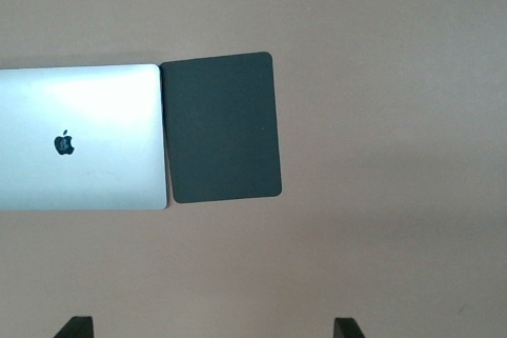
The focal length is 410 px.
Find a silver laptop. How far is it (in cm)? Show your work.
Pixel: (63, 138)
Edge pixels: (60, 67), (65, 208)
Size in the image = √((65 - 60)² + (208 - 67)²) = 141 px
Physical size ≈ 20.9 cm
Depth = focal length · physical size / size in the image = 410 · 20.9 / 141 = 60.8 cm
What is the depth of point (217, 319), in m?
0.652
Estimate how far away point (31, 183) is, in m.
0.619
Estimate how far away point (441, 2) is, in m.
0.551
